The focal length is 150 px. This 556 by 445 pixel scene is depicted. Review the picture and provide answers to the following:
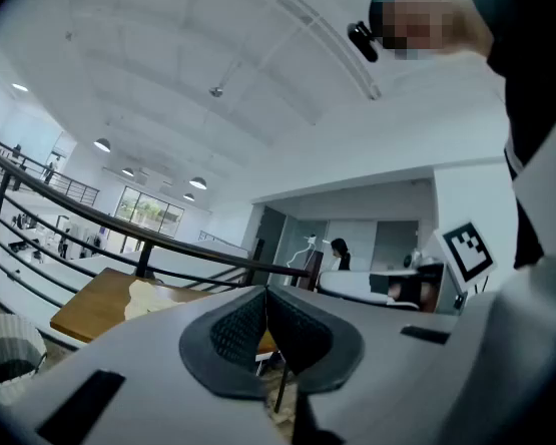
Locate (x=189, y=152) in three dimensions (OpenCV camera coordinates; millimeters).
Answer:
(-2990, -2370, 4340)

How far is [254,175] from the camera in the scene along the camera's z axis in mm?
3788

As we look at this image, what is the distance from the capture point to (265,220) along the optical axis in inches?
168.46

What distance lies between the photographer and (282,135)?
317.2cm

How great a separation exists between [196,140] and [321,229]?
14.447 ft

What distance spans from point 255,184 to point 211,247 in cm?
185.3

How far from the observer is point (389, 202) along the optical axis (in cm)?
288.1

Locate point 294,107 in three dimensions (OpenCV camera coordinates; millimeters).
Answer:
(304, -1940, 2169)

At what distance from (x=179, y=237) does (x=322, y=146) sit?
6.67m

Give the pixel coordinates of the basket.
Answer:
(5, 350)

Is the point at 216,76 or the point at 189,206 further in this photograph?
the point at 189,206

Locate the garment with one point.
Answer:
(150, 300)

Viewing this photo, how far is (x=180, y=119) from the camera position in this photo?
3024mm

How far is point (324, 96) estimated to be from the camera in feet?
6.39

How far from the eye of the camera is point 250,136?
11.088ft

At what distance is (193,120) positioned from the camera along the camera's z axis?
9.985 ft

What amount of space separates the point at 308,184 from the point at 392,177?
110.7 cm

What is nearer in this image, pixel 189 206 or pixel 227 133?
pixel 227 133

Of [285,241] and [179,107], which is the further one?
[285,241]
